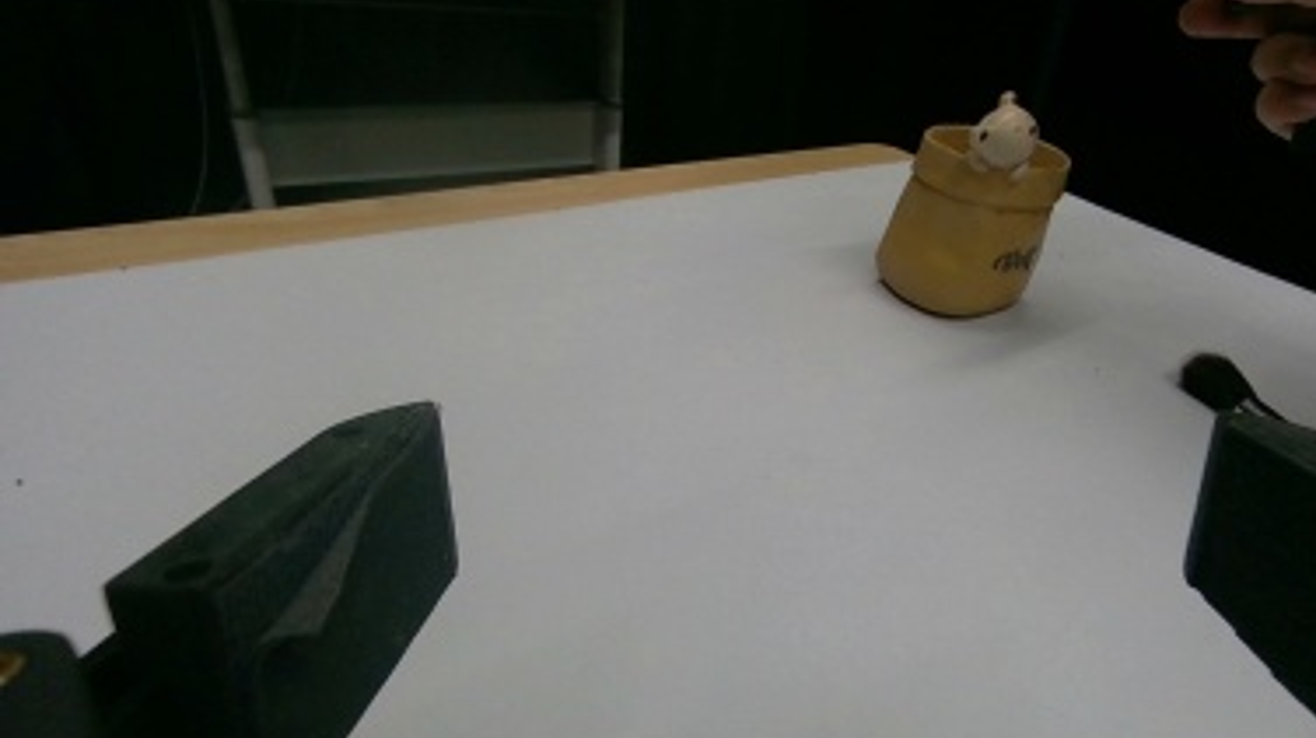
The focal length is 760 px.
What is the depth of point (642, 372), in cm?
31.0
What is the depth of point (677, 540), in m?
0.235
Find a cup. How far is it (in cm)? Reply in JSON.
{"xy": [971, 239], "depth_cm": 35.9}
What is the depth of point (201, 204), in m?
1.469
